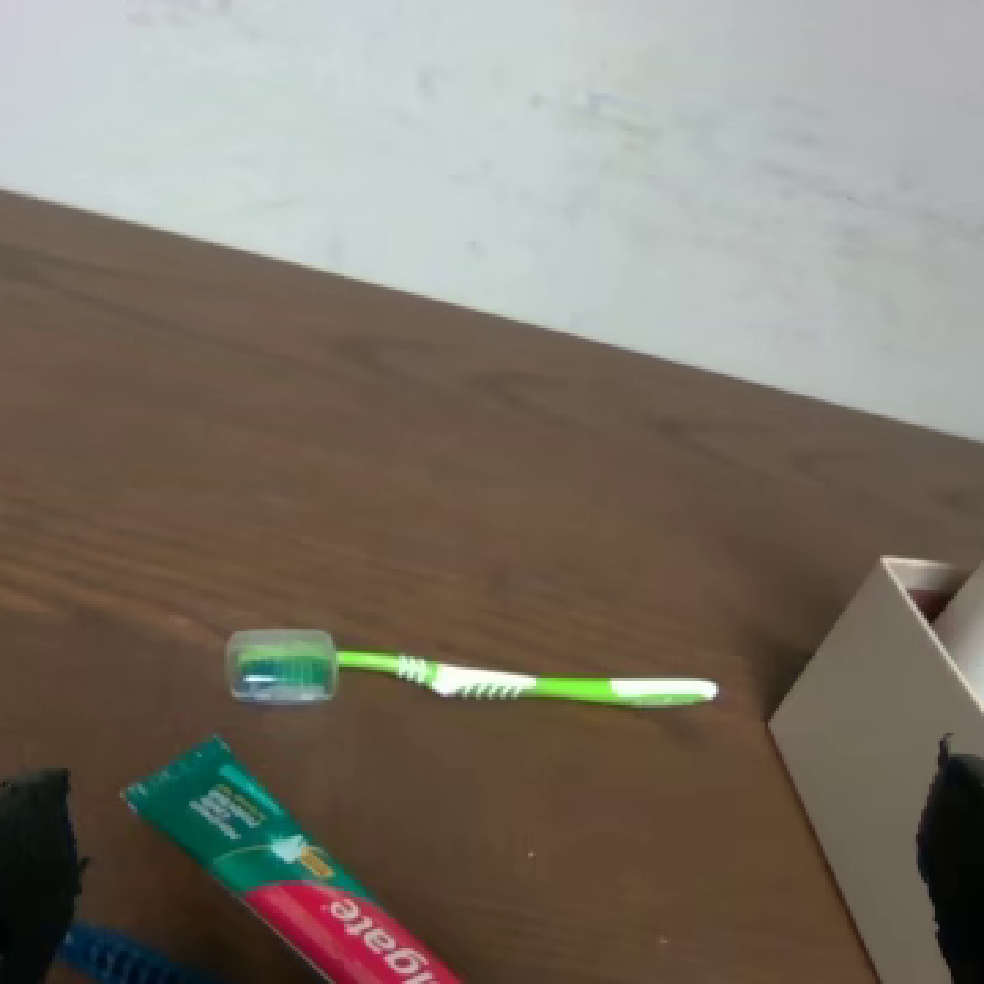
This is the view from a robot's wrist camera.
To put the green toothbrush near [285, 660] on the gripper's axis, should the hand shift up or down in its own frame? Down
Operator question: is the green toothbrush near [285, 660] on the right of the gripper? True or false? False
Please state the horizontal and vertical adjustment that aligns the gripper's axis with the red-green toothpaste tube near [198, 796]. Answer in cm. Left by 8.3 centimeters / down by 12.0 centimeters
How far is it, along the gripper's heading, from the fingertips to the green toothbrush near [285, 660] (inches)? 7.1 inches
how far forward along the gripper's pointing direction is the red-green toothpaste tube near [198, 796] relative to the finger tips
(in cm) 12.2 centimeters
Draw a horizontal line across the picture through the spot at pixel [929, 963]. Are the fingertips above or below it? Above
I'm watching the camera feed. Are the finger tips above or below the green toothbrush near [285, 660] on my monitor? Below
